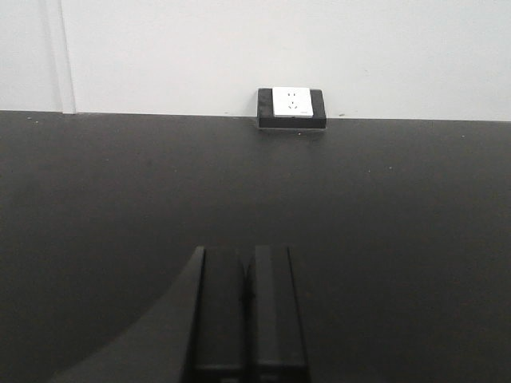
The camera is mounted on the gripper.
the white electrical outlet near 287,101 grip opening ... 8.4 cm
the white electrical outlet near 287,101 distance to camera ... 85.8 cm
